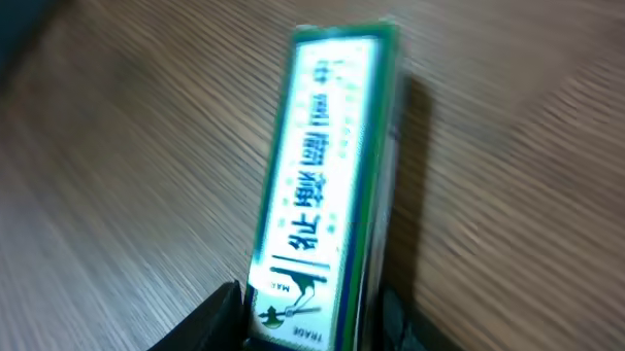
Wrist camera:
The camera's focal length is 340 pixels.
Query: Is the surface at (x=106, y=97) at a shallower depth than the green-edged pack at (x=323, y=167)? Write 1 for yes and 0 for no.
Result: 0
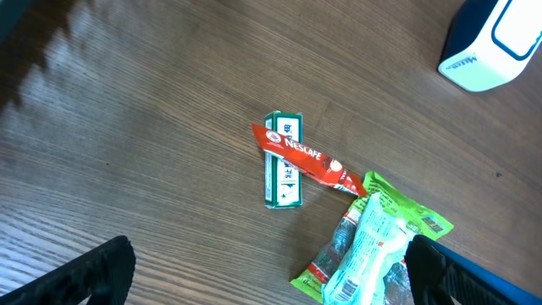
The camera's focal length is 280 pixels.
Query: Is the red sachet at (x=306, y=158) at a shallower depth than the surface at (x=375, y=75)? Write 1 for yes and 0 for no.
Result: 1
